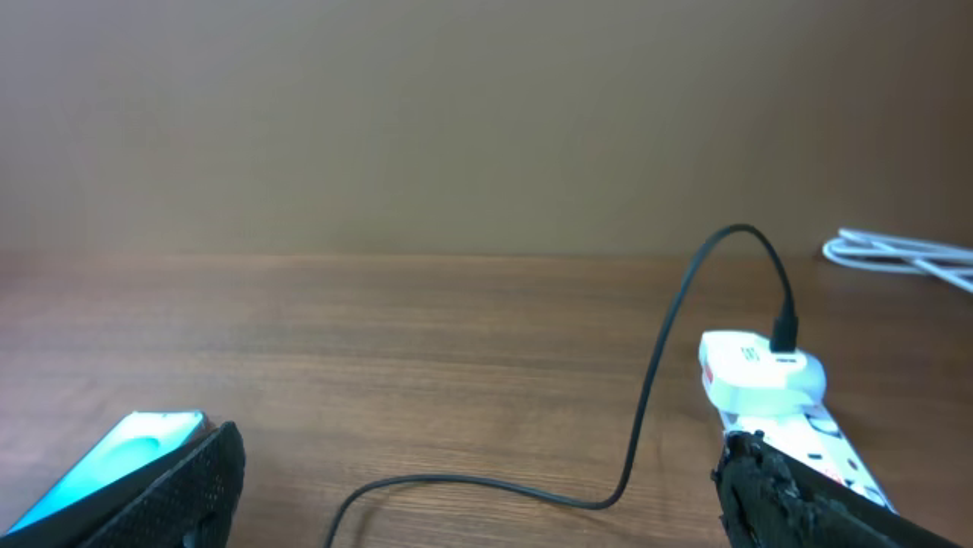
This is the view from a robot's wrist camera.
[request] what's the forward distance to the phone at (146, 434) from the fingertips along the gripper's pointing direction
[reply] Around 8.1 inches to go.
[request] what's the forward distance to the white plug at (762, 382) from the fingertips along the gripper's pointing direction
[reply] Around 7.4 inches to go.
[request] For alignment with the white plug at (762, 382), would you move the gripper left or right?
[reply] My answer: right.
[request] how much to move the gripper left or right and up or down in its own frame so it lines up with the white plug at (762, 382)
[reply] Go 7.1 inches right and 4.9 inches down.
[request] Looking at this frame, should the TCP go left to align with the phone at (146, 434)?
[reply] yes
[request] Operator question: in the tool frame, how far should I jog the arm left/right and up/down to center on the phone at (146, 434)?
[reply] Move 9.8 inches left and 7.4 inches down.
